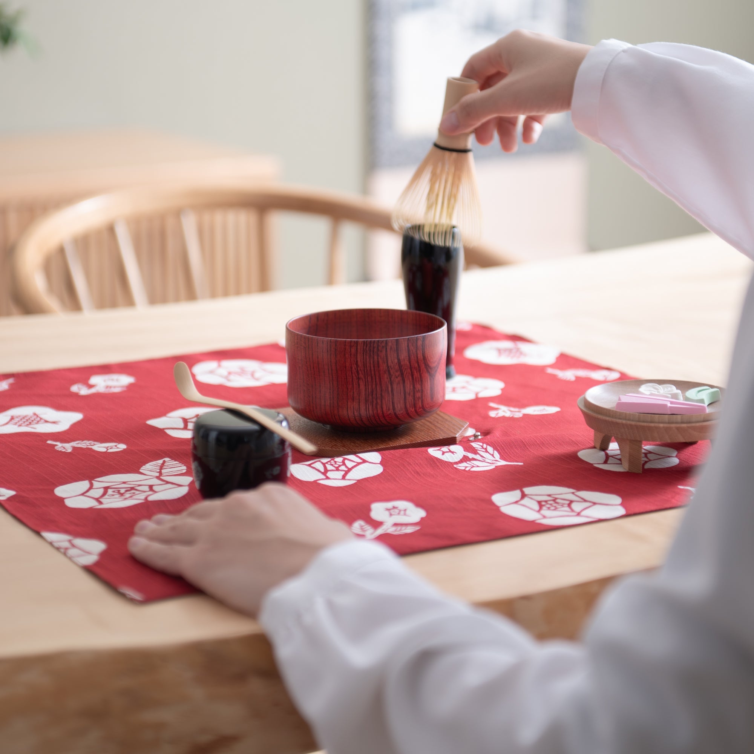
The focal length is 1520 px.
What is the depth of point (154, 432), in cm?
113.6
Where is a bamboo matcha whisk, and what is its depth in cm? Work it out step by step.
Pixel: (444, 185)
Edges: (433, 242), (463, 78)
Span in pixels = √((463 - 433)² + (242 - 78)²) = 167 px
Physical span ≈ 13.5 cm
Depth = focal length × physical span / span in pixels = 1520 × 13.5 / 167 = 122.9 cm
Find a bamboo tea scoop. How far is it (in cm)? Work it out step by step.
Pixel: (239, 408)
Edges: (172, 374), (316, 450)
Span in pixels = √((316 - 172)² + (450 - 374)²) = 163 px
Physical span ≈ 10.6 cm
Depth = focal length × physical span / span in pixels = 1520 × 10.6 / 163 = 98.8 cm
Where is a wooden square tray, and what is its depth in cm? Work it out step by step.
Pixel: (378, 441)
Edges: (294, 430), (463, 433)
Span in pixels = √((463 - 294)² + (433 - 430)²) = 169 px
Physical span ≈ 12.3 cm
Depth = focal length × physical span / span in pixels = 1520 × 12.3 / 169 = 110.6 cm
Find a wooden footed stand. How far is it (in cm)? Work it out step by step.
Pixel: (641, 423)
Edges: (583, 417), (716, 426)
Span in pixels = √((716 - 583)² + (426 - 417)²) = 133 px
Physical span ≈ 9.2 cm
Depth = focal length × physical span / span in pixels = 1520 × 9.2 / 133 = 105.1 cm
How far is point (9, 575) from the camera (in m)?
0.92
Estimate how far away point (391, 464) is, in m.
1.06
